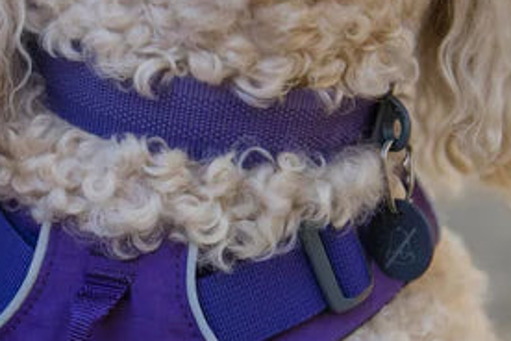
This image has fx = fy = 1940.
<question>If you stretched a string from point (386, 306) straight to the purple webbing strap near (202, 112), how long would it be? No need to be exact. Tell me briefly.</question>
<answer>approx 9 centimeters</answer>
<question>Is the separation between the purple webbing strap near (202, 112) and the camera under 140 centimeters? Yes or no?</question>
<answer>yes</answer>
<question>How far from the camera would you say the gray buckle near (328, 273) is? No need to be exact. Tell me briefly.</question>
<answer>60 centimeters.</answer>
